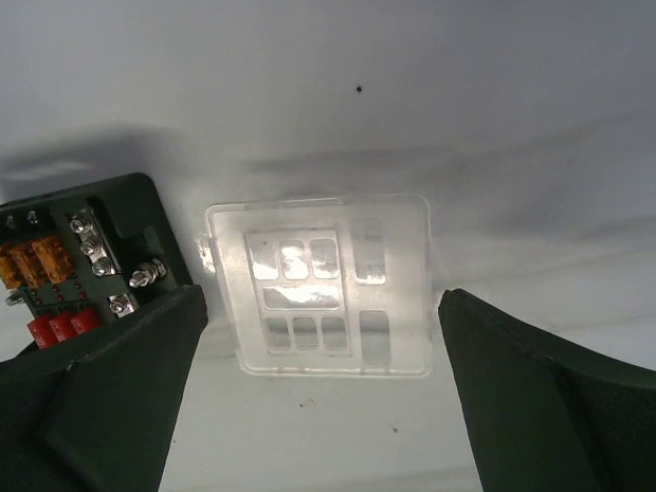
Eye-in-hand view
- please estimate depth for pixel (x=233, y=247)
A) 19.0 cm B) 83.3 cm C) 50.9 cm D) 31.1 cm
- A)
- How far from pixel (x=438, y=371) is pixel (x=205, y=402)?
A) 22.1 cm B) 7.8 cm C) 13.1 cm D) 4.6 cm
- C)
- At what distance from the camera does pixel (x=583, y=315) appear?
A) 17.5 cm B) 31.4 cm
- A)
- What's the range from the camera to pixel (x=205, y=402)?
A) 40.1 cm B) 23.5 cm
- B)
- dist pixel (x=246, y=380) to pixel (x=280, y=233)?
A) 38.1 cm B) 9.1 cm C) 4.4 cm D) 18.6 cm
- B)
- I'd like the distance from the camera to pixel (x=29, y=274).
A) 26.5 cm B) 61.4 cm C) 40.4 cm D) 17.4 cm
- D)
